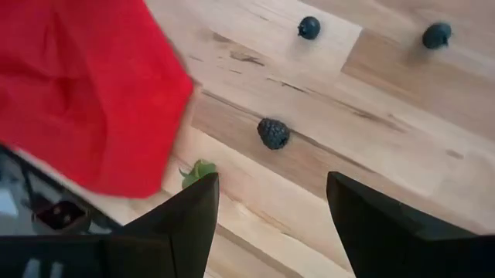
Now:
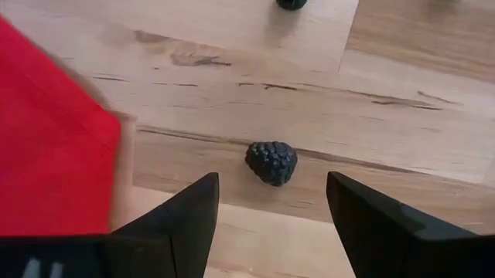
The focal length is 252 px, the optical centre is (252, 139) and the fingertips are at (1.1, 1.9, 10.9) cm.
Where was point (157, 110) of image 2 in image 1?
[215, 83]
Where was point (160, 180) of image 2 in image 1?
[206, 126]
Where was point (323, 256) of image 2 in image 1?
[298, 212]
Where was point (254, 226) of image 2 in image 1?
[254, 174]
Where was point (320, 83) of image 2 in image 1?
[319, 91]
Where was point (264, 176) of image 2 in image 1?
[265, 141]
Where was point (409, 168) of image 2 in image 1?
[375, 170]
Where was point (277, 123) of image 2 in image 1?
[285, 110]
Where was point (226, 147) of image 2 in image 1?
[249, 117]
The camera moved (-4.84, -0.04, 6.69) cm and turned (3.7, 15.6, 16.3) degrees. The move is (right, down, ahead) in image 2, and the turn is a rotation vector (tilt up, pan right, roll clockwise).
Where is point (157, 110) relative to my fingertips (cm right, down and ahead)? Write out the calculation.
In image 1: (215, 83)
Lens distortion: small
Without the rotation = (215, 83) rotated by (-3.7, -15.6, -16.3) degrees = (128, 119)
Disparity in x = 128 − 157 = -29 px
Pixels from centre = 128 − 252 = -124 px
Depth = (focal length × move right − pixels from centre × move ahead) / disparity = (252 × (-4.84) − (-124) × 6.69) / (-29) = (-1219.68 − (-829.56)) / (-29) = -390.12 / (-29) = 13.5 cm
Right of the camera = (x − centre x) × depth / focal length = (157 − 252) × 13.5 / 252 = -5.1 cm
Down from the camera = (y − centre y) × depth / focal length = (110 − 139) × 13.5 / 252 = -1.6 cm
Offset = (right, down, depth) − fingertips = (-5.1, -1.6, 13.5) − (1.1, 1.9, 10.9) = (-6.2, -3.5, 2.6) cm
Between the fingers? no
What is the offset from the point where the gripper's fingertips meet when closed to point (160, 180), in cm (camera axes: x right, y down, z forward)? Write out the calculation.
In image 1: (206, 126)
Lens distortion: small
Without the rotation = (206, 126) rotated by (-3.7, -15.6, -16.3) degrees = (131, 167)
Disparity in x = 131 − 160 = -29 px
Pixels from centre = 131 − 252 = -121 px
Depth = (focal length × move right − pixels from centre × move ahead) / disparity = (252 × (-4.84) − (-121) × 6.69) / (-29) = (-1219.68 − (-809.49)) / (-29) = -410.19 / (-29) = 14.1 cm
Right of the camera = (x − centre x) × depth / focal length = (160 − 252) × 14.1 / 252 = -5.1 cm
Down from the camera = (y − centre y) × depth / focal length = (180 − 139) × 14.1 / 252 = 2.3 cm
Offset = (right, down, depth) − fingertips = (-5.1, 2.3, 14.1) − (1.1, 1.9, 10.9) = (-6.2, 0.4, 3.2) cm
Between the fingers? no
